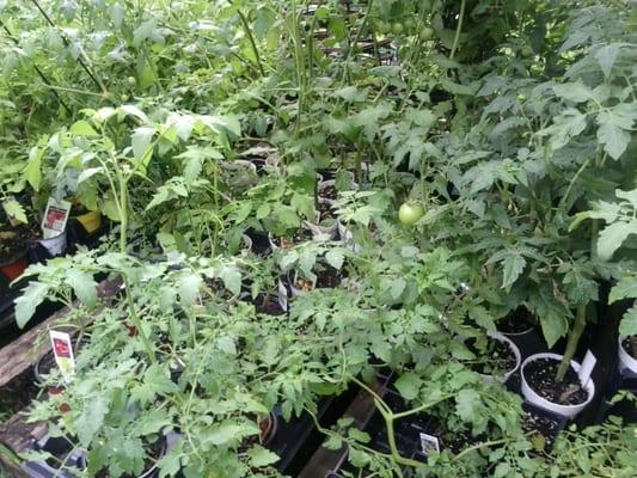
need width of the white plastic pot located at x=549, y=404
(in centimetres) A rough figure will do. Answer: 16 centimetres
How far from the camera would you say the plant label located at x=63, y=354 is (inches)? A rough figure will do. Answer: 72 inches
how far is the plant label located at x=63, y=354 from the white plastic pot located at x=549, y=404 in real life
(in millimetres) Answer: 1048 millimetres
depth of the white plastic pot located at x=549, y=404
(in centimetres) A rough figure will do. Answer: 187 centimetres
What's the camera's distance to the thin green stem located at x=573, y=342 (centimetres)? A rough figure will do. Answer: 191 centimetres
